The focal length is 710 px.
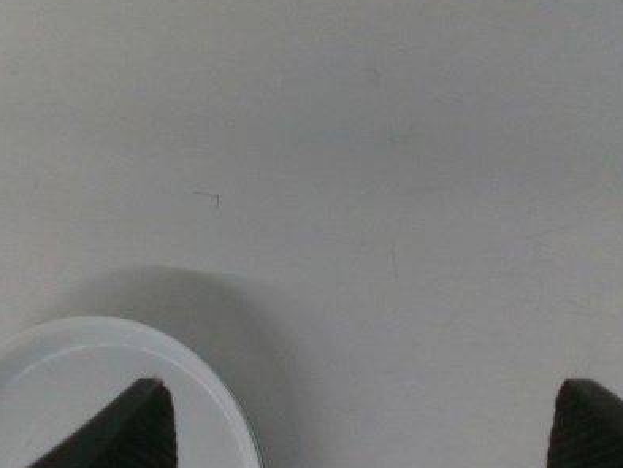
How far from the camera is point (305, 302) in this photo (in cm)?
35.7

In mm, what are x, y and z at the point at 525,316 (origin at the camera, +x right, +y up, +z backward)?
(97, -37, -325)

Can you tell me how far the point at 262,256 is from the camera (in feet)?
1.215

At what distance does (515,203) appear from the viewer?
34.0 centimetres

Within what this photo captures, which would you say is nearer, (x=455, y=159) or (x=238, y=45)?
(x=455, y=159)

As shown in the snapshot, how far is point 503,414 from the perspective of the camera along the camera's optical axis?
1.039 feet

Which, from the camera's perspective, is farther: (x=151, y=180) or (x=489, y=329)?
(x=151, y=180)

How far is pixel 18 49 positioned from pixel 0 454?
243 mm

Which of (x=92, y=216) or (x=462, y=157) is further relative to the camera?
(x=92, y=216)

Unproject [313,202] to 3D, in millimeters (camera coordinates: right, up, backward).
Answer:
(1, 16, -370)

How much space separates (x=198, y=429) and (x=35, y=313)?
12.0 cm

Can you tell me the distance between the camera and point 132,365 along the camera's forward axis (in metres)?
0.370

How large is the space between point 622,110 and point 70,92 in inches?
12.05

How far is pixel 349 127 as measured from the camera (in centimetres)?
37.5

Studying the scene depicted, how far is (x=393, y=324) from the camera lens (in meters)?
0.342

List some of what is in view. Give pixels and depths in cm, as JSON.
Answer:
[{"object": "bowl", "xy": [22, 413], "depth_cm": 38.2}]

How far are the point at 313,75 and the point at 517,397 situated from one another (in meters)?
0.196

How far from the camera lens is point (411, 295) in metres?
0.343
